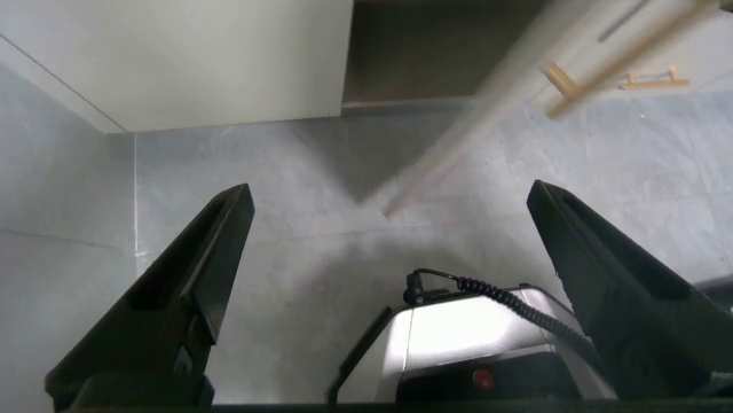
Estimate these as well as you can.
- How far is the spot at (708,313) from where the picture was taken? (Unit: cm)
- 10 cm
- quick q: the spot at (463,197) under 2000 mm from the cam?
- yes
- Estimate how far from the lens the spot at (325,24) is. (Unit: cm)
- 47 cm
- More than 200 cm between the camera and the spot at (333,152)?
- no
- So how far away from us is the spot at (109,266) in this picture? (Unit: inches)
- 26 in
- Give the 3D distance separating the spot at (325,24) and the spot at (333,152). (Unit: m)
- 0.40 m
